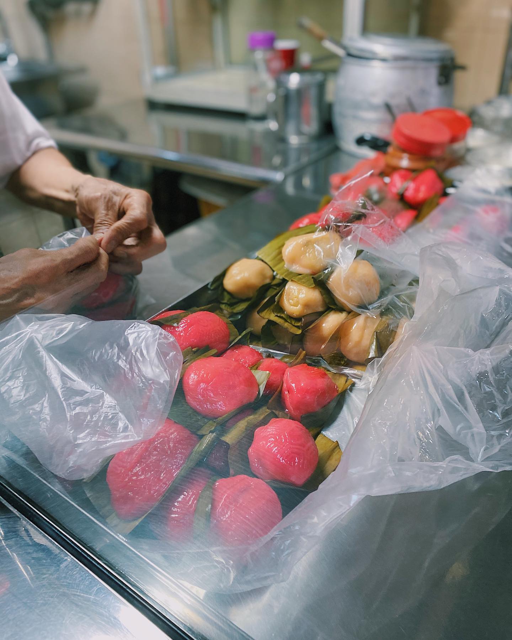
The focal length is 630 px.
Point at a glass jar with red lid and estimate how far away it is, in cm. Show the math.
Location: (417, 143)
Opposite edges: (386, 160), (447, 127)
Apparent size = √((447 − 386)² + (160 − 127)²) = 69 px
Real size ≈ 14.5 cm
Depth = focal length × real size ÷ apparent size = 630 × 14.5 ÷ 69 = 132.4 cm
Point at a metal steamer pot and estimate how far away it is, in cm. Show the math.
Location: (388, 83)
Opposite edges: (332, 120), (447, 44)
Apparent size = √((447 − 332)² + (120 − 44)²) = 138 px
Real size ≈ 35.1 cm
Depth = focal length × real size ÷ apparent size = 630 × 35.1 ÷ 138 = 160.2 cm
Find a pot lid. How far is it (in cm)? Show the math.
Location: (396, 47)
Opposite edges: (342, 43), (452, 50)
Apparent size = √((452 − 342)² + (50 − 43)²) = 110 px
Real size ≈ 27.8 cm
Depth = focal length × real size ÷ apparent size = 630 × 27.8 ÷ 110 = 159.2 cm
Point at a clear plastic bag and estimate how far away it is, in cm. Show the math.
Location: (107, 292)
Opposite edges: (56, 235), (131, 319)
Apparent size = √((131 − 56)² + (319 − 235)²) = 113 px
Real size ≈ 16.7 cm
Depth = focal length × real size ÷ apparent size = 630 × 16.7 ÷ 113 = 93.1 cm
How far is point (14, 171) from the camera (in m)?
1.253
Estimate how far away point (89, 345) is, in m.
0.830
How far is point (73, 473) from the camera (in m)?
0.787
